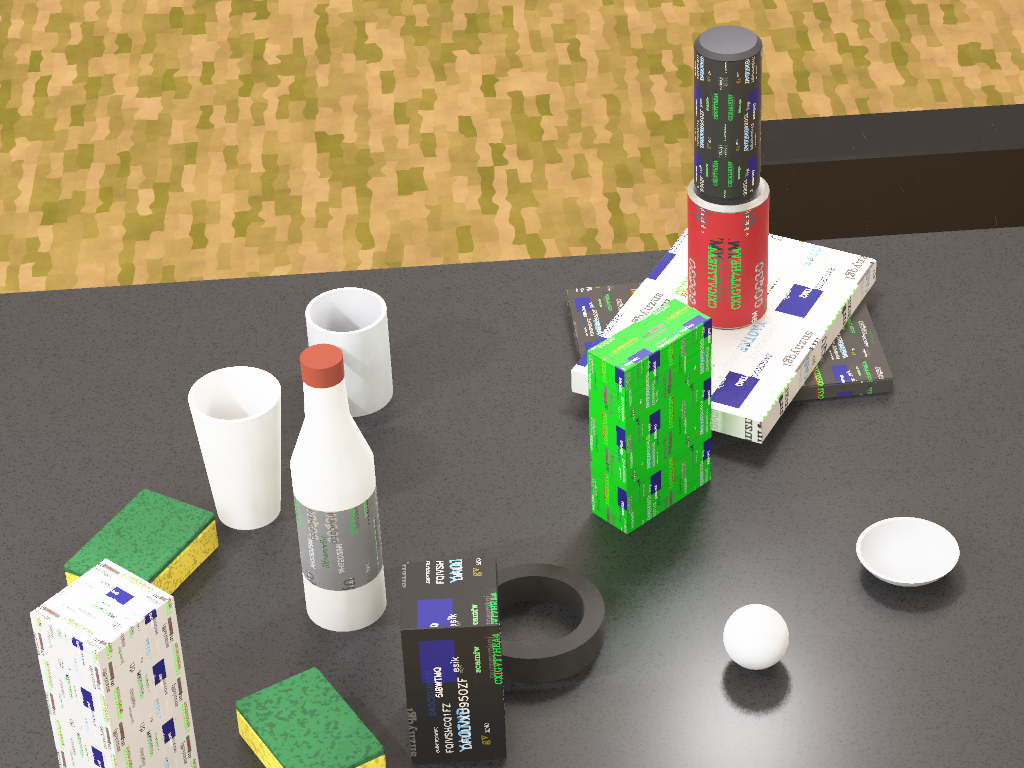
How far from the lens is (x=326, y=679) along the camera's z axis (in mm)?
1923

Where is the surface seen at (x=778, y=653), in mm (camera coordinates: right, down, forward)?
(190, 192, 1936)

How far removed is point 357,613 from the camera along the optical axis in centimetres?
200.1

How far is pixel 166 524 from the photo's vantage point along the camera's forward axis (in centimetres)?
206.4

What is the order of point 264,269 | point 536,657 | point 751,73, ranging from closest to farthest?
1. point 536,657
2. point 751,73
3. point 264,269

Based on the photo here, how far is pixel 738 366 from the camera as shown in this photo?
2191 millimetres

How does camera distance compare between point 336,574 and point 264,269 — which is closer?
point 336,574

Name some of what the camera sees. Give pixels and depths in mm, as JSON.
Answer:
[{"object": "can", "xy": [727, 112], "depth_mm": 2111}, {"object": "box", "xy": [453, 660], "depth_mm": 1837}]

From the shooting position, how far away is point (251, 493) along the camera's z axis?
6.834 feet

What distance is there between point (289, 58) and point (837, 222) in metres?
1.054

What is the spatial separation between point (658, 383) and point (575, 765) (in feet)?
1.009

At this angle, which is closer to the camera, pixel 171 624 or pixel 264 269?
pixel 171 624

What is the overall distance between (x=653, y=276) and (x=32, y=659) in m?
0.633

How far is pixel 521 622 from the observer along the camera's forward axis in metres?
2.009

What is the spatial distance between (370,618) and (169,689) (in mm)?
277

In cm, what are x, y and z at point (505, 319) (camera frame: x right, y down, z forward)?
(-0.6, -5.5, 232.0)

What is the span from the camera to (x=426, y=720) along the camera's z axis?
6.135 ft

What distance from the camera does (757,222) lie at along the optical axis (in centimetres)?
217.4
